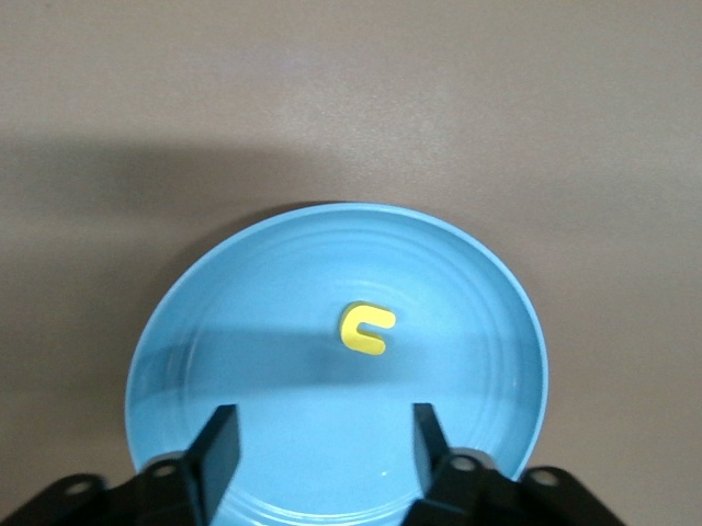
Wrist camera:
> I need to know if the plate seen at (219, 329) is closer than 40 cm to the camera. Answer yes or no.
Yes.
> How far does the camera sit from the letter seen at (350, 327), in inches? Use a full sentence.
The depth of the letter seen at (350, 327) is 7.8 in.
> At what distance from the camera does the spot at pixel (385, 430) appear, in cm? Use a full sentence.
The range from the camera to the spot at pixel (385, 430) is 22.4 cm.
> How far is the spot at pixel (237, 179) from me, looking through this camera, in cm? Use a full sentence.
In this image, the depth of the spot at pixel (237, 179) is roughly 18.9 cm.
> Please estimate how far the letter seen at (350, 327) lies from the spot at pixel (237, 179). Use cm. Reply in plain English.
Straight-line distance, the letter seen at (350, 327) to the spot at pixel (237, 179): 8.5 cm.
